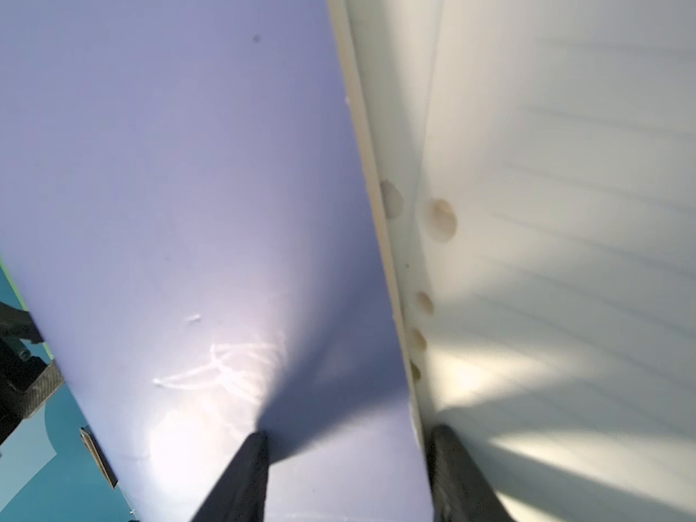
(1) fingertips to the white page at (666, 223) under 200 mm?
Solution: yes
